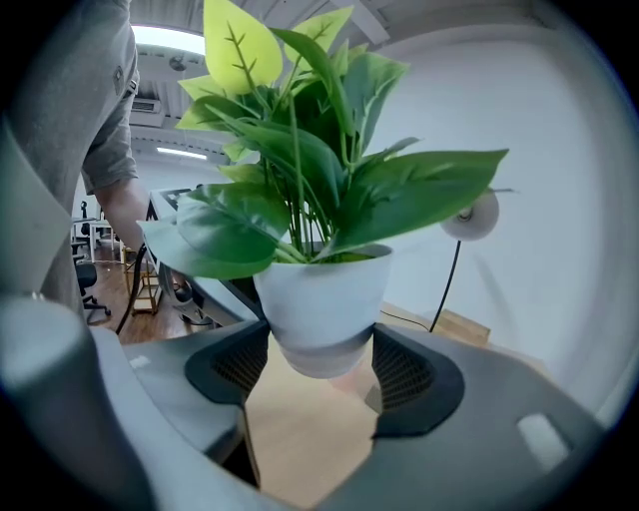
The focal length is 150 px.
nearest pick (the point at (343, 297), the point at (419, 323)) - The point at (343, 297).
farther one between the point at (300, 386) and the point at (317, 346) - The point at (300, 386).
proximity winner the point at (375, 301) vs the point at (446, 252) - The point at (375, 301).
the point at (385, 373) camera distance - 2.6 inches.
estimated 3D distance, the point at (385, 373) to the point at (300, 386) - 11.3 inches.
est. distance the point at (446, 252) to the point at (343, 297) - 28.1 inches.
